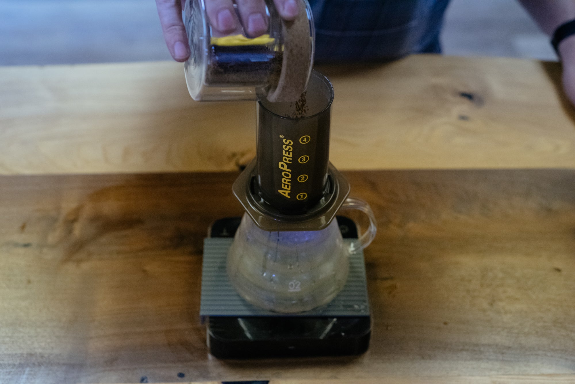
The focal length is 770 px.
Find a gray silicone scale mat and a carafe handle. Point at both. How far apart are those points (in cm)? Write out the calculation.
Gray silicone scale mat: pixel (239, 307), depth ≈ 70.3 cm
Carafe handle: pixel (371, 228), depth ≈ 72.2 cm
Offset in the image plane ≈ 14.1 cm
Depth offset = 72.2 - 70.3 = 1.9 cm
Straight-line distance = sqrt(offset in the image plane^2 + depth offset^2) = sqrt(14.1^2 + 1.9^2) = 14.2 cm
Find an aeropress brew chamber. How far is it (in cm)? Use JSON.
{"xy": [293, 165], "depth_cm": 57.9}
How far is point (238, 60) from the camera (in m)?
0.529
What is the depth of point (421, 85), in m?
0.955
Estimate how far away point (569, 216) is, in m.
0.814
